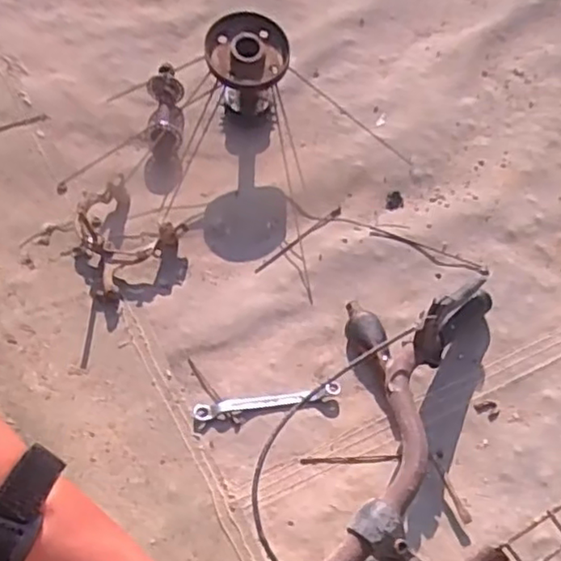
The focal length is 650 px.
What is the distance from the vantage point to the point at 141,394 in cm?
62.5

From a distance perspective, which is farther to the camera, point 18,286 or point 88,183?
point 88,183

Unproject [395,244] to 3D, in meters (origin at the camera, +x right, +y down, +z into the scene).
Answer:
(0.126, -0.033, 0.718)

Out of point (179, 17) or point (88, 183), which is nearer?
point (88, 183)

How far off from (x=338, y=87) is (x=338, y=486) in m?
0.497

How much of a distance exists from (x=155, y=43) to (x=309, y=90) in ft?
0.690

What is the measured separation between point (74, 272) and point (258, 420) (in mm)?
256

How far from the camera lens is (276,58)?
0.751 m

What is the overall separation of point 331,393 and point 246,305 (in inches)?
5.25

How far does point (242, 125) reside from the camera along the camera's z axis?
824 mm

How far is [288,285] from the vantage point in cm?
69.7

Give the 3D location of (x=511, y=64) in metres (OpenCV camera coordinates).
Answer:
(0.282, -0.249, 0.846)

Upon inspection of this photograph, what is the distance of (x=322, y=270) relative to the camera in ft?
2.305

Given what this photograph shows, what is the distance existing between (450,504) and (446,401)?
4.13 inches

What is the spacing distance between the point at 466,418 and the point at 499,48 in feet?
1.577

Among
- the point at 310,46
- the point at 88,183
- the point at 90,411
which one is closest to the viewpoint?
the point at 90,411

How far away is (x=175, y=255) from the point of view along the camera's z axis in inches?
28.40

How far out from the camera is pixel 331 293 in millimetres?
687

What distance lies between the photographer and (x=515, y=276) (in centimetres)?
69.4

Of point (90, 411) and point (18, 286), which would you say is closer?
point (90, 411)

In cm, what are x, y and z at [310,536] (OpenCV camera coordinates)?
(2.6, 22.8, 54.4)

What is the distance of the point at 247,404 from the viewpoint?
2.006 ft

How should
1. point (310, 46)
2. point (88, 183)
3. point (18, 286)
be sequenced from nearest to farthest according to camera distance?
point (18, 286) < point (88, 183) < point (310, 46)
